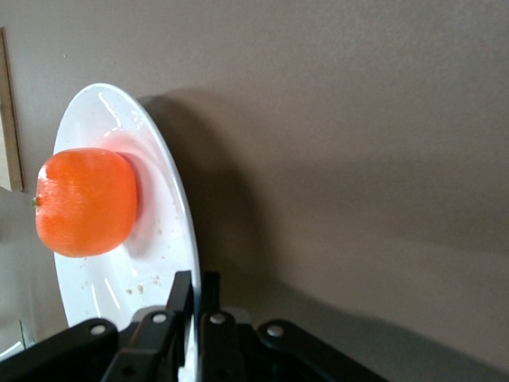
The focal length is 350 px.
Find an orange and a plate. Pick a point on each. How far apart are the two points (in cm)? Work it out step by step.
Orange: pixel (87, 197), depth ≈ 19.7 cm
Plate: pixel (108, 286), depth ≈ 25.7 cm
Difference in the image plane ≈ 7.2 cm
Depth difference = 25.7 - 19.7 = 6.0 cm
Distance = sqrt(difference in the image plane^2 + depth difference^2) = sqrt(7.2^2 + 6.0^2) = 9.4 cm
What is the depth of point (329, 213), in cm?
13.9
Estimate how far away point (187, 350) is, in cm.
14.5
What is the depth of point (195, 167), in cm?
19.9
